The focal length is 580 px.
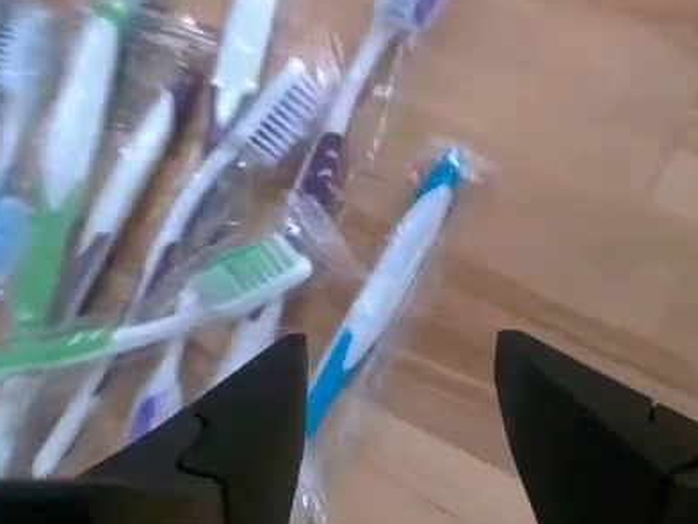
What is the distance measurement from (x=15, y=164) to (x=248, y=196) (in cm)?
8.8

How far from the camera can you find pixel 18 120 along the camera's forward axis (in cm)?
19.4

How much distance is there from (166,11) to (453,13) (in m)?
0.091

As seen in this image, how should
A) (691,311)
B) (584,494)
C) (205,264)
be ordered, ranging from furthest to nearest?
(205,264)
(691,311)
(584,494)

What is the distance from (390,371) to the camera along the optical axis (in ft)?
0.575

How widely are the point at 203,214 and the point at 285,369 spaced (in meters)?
0.102

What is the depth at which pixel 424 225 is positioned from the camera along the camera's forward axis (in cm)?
16.9

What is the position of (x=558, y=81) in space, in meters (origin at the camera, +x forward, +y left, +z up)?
(0.158, -0.058, 0.050)

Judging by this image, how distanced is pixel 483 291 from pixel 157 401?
0.359ft

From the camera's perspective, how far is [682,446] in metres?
0.063

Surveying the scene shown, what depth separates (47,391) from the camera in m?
0.200

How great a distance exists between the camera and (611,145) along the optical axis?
15.6 cm

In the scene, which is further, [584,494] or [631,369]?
[631,369]

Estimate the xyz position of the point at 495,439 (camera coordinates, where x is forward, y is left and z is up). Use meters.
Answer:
(0.169, -0.043, -0.052)

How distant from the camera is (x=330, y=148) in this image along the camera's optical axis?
171 mm

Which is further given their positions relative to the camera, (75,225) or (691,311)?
(75,225)

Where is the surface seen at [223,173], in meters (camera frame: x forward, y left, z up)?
(0.175, 0.038, 0.027)

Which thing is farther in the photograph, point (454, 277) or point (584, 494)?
point (454, 277)

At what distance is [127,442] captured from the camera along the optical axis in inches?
7.63

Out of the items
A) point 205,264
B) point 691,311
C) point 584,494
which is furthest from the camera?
point 205,264

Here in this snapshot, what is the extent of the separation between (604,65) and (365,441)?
129 mm

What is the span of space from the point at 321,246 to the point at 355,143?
0.033 meters

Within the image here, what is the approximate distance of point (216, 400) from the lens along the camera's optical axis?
3.00 inches
